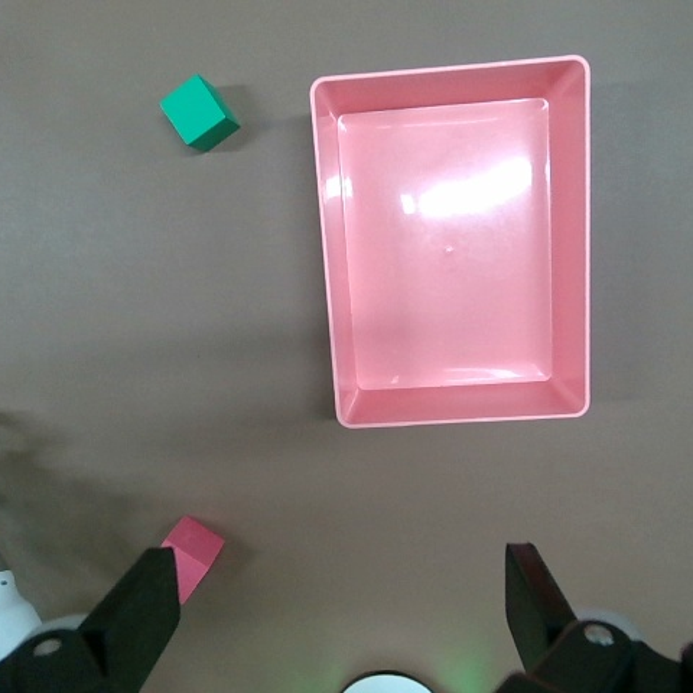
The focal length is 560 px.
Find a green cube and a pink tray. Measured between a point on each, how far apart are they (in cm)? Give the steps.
Green cube: at (197, 111), depth ≈ 53.6 cm
Pink tray: at (454, 169), depth ≈ 58.2 cm
Gap across the image ≈ 25.7 cm
Depth gap = 58.2 - 53.6 = 4.6 cm
Distance = √(gap across the image² + depth gap²) = √(25.7² + 4.6²) = 26.1 cm
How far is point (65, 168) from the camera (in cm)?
60.8
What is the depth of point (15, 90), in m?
0.594
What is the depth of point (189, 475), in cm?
67.7
